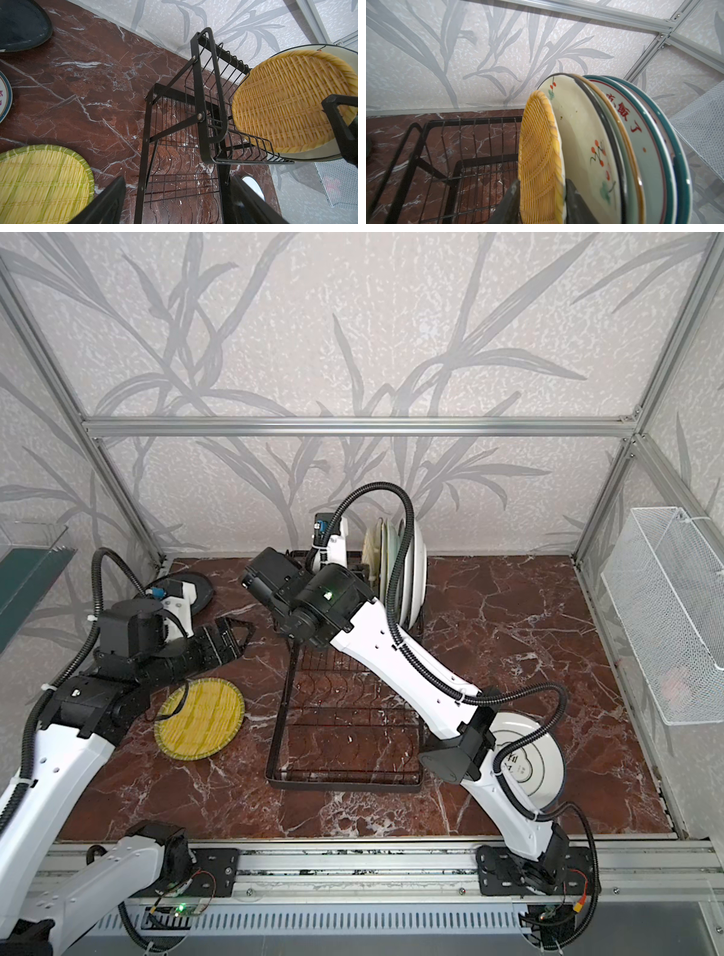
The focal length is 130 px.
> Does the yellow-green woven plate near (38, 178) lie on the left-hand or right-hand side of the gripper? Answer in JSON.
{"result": "left"}
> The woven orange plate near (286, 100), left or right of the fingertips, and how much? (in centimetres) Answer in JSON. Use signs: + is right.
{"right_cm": 20.7}
